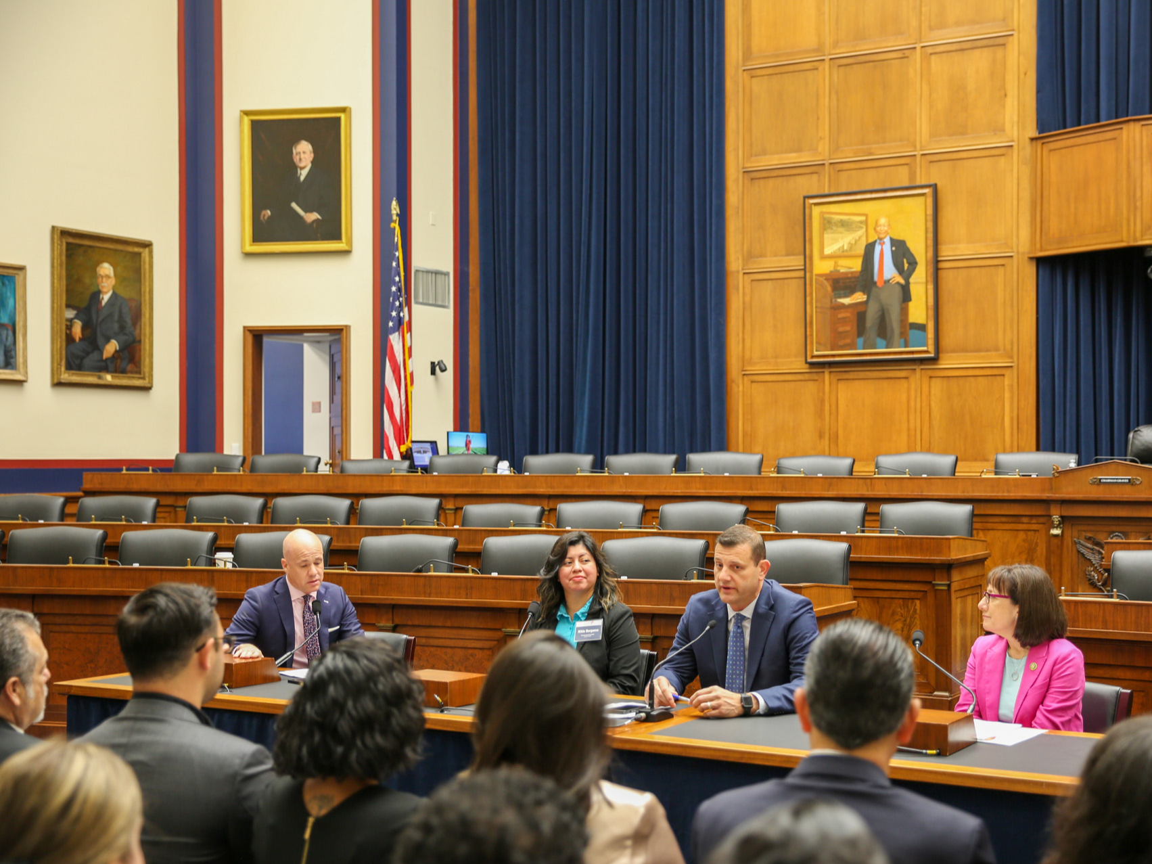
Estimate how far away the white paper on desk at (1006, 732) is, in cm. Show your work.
Opposite edges: (973, 720), (1047, 730)
Actual span ≈ 18.3 cm
Apparent span = √((1047 − 973)² + (730 − 720)²) = 75 px
Focal length ≈ 1160 px
Distance from the camera = focal length × actual span / apparent span = 1160 × 18.3 / 75 = 283.0 cm
